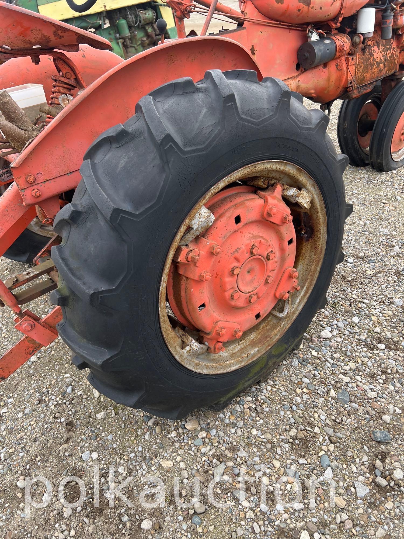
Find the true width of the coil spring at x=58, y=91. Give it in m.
0.07
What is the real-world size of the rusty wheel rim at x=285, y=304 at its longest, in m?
0.73
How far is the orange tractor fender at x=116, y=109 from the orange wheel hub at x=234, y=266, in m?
0.56
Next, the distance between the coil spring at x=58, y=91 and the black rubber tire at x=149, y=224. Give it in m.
0.74
